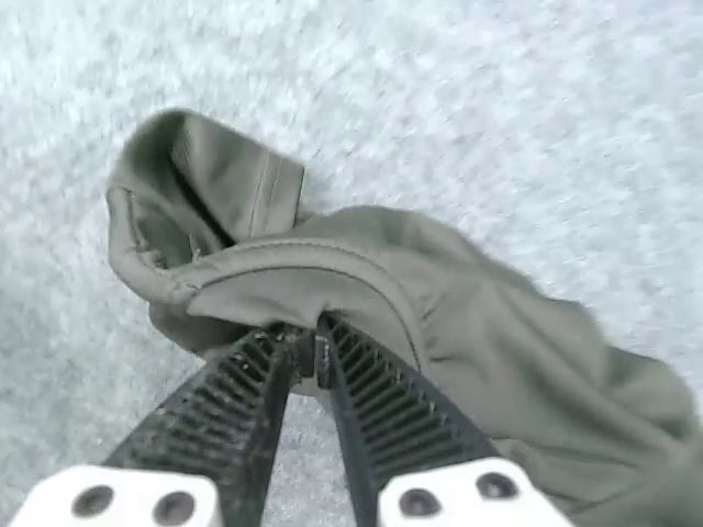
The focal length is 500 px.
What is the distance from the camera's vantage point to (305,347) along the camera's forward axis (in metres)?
0.128

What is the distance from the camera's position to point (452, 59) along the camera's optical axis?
237mm

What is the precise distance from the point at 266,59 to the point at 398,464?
197mm

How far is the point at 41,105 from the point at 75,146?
0.023 metres

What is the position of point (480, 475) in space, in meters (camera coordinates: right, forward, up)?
(0.021, 0.078, -0.034)

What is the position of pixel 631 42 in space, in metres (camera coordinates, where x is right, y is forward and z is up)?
(0.139, 0.244, 0.104)

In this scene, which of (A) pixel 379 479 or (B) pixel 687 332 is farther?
(B) pixel 687 332

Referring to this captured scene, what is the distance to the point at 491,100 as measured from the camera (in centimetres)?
23.8

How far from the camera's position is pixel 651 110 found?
0.801 ft

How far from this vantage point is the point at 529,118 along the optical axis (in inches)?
9.43

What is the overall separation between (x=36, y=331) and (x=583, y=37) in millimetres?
289

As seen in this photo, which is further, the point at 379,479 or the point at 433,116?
the point at 433,116

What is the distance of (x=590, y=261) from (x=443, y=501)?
200 mm

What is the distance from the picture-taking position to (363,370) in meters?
0.115

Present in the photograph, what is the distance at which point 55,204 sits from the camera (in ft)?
0.737

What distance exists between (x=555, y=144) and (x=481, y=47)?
0.058m

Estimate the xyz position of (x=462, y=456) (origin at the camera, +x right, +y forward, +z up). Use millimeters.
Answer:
(20, 86, -35)

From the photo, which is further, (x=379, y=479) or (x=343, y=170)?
(x=343, y=170)

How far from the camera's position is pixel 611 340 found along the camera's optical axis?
0.241 metres

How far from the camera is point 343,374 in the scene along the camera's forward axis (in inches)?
4.45

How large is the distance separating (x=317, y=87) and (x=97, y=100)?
99mm
